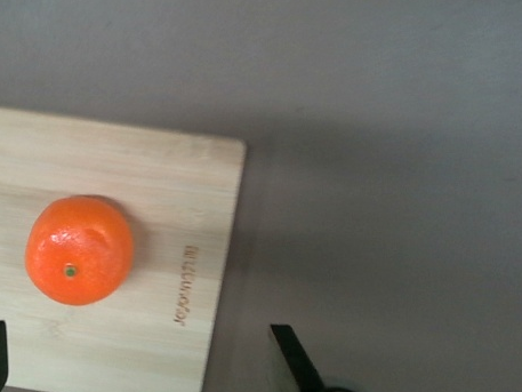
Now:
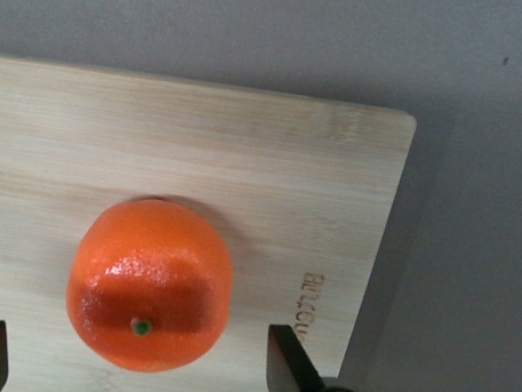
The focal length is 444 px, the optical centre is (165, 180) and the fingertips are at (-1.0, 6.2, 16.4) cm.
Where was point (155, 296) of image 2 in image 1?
[78, 252]
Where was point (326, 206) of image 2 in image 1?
[194, 200]
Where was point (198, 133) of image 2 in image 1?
[110, 154]
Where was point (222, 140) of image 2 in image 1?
[126, 158]
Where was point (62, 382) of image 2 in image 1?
[24, 331]
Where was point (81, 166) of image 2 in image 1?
[36, 176]
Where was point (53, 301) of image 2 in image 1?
[17, 270]
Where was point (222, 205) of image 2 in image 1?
[128, 200]
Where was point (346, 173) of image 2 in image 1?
[205, 179]
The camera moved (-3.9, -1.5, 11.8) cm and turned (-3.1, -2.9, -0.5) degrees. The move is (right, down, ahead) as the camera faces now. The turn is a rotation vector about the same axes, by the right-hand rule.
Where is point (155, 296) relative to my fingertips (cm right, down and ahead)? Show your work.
In image 1: (78, 252)
Lens distortion: small
Corrected for the turn = (78, 252) rotated by (3.1, 2.9, 0.5) degrees = (101, 226)
Parallax in y = 226 - 296 = -70 px
Pixels from centre = 226 - 180 = 46 px
Depth = (focal length * move down - pixels from centre * move ahead) / parallax = (444 * (-1.5) - 46 * 11.8) / (-70) = (-666 - 542.8) / (-70) = -1208.8 / (-70) = 17.3 cm
Right of the camera = (x - centre x) * depth / focal length = (155 - 165) * 17.3 / 444 = -0.4 cm
Down from the camera = (y - centre y) * depth / focal length = (296 - 180) * 17.3 / 444 = 4.5 cm
From the fingertips = (right, down, depth) - fingertips = (-0.4, 4.5, 17.3) - (-1.0, 6.2, 16.4) = (0.6, -1.7, 0.9) cm
Would closing now pinch that exact spot? maybe
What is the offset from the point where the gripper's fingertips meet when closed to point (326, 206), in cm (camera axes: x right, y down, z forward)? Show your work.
In image 1: (194, 200)
Lens distortion: small
Corrected for the turn = (194, 200) rotated by (3.1, 2.9, 0.5) degrees = (217, 176)
Parallax in x = 217 - 326 = -109 px
Pixels from centre = 217 - 165 = 52 px
Depth = (focal length * move right - pixels from centre * move ahead) / parallax = (444 * (-3.9) - 52 * 11.8) / (-109) = (-1731.6 - 613.6) / (-109) = -2345.2 / (-109) = 21.5 cm
Right of the camera = (x - centre x) * depth / focal length = (326 - 165) * 21.5 / 444 = 7.8 cm
Down from the camera = (y - centre y) * depth / focal length = (206 - 180) * 21.5 / 444 = 1.3 cm
From the fingertips = (right, down, depth) - fingertips = (7.8, 1.3, 21.5) - (-1.0, 6.2, 16.4) = (8.8, -4.9, 5.1) cm
Would closing now pinch that exact spot? no
